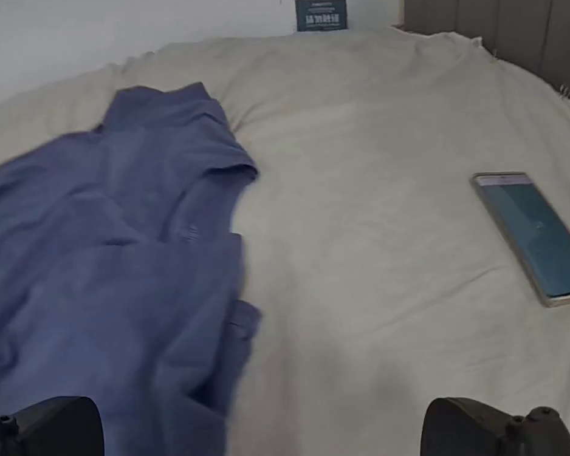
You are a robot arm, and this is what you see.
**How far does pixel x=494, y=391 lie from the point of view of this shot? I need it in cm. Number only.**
17.7

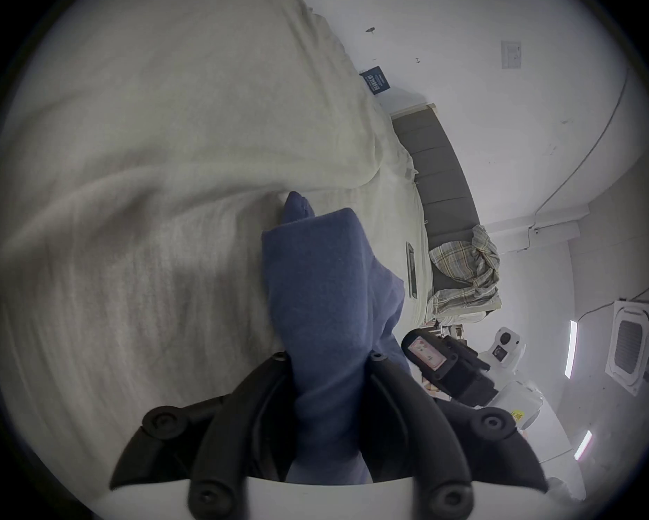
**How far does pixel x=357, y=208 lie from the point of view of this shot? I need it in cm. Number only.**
26.2

